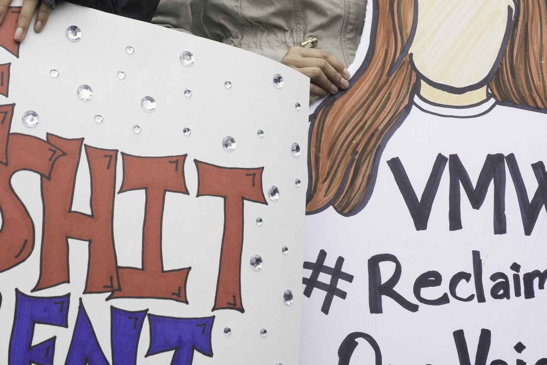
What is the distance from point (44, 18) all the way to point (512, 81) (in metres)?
0.93

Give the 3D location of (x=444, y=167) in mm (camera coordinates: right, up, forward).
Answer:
(314, 28, 1651)

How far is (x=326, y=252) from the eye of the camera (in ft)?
5.08

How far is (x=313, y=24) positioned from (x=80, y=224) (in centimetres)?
70

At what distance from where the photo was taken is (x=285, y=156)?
4.54ft

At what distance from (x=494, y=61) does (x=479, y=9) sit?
11 cm

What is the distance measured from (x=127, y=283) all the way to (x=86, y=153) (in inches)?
7.8

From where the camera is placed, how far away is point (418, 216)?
162 centimetres

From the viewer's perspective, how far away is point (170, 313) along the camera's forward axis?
1.29 m

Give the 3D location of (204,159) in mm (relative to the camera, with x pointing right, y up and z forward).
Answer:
(-106, 36, 1337)

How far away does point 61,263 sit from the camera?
1254mm

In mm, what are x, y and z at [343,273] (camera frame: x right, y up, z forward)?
(120, -158, 1556)

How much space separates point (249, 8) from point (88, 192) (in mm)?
626

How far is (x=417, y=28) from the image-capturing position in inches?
66.0

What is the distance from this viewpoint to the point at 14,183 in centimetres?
125

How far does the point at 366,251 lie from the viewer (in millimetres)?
1574

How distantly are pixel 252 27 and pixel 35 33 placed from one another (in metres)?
0.58

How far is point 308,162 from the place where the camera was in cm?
154
